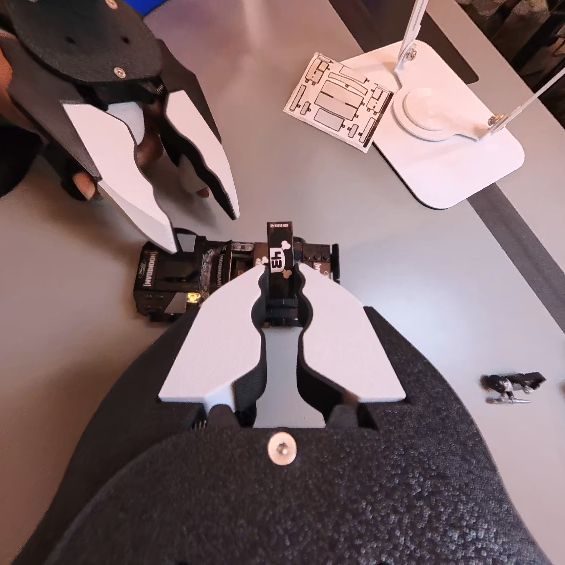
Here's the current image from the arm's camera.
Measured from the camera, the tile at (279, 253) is 0.145 m away.
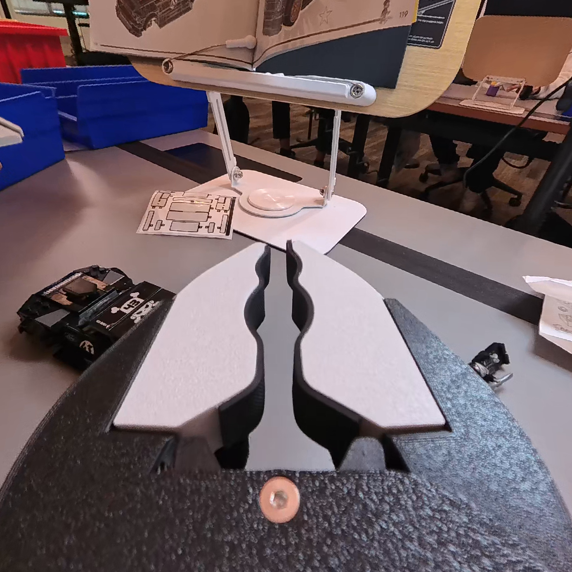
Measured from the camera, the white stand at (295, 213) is 0.424 m away.
